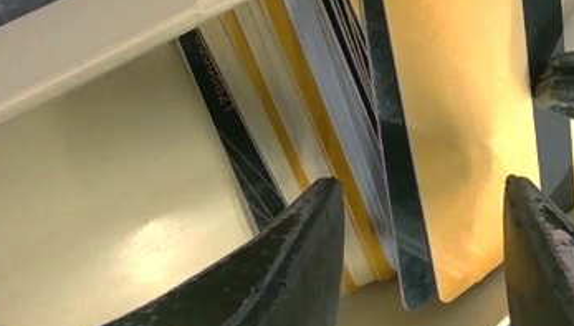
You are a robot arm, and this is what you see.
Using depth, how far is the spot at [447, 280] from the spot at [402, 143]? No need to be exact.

approximately 38 millimeters

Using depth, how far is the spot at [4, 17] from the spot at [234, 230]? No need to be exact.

approximately 64 millimeters

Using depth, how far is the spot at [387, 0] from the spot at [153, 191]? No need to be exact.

approximately 63 millimeters

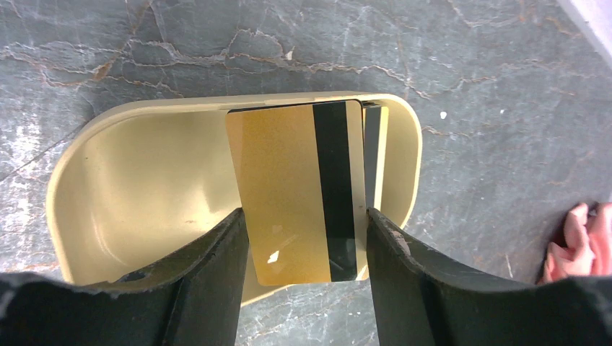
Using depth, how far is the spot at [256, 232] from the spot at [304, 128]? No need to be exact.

approximately 51 millimeters

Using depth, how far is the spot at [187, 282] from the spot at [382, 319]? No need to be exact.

approximately 74 millimeters

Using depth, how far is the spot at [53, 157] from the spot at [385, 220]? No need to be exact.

approximately 144 millimeters

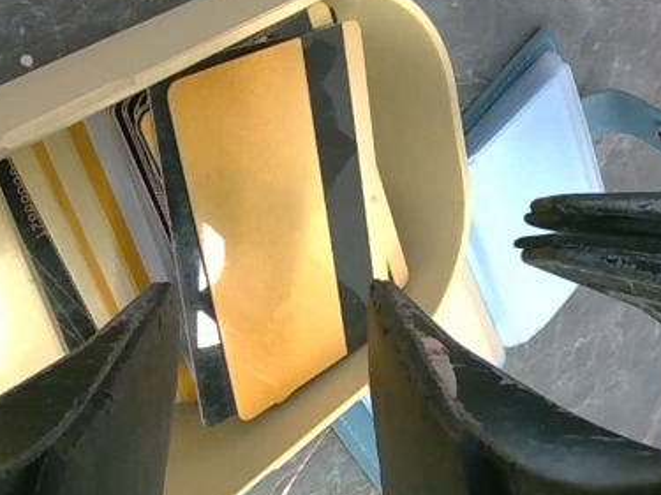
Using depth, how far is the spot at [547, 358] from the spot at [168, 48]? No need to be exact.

approximately 266 millimeters

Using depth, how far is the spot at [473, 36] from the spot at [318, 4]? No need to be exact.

approximately 107 millimeters

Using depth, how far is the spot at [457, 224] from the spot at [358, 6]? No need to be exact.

approximately 68 millimeters

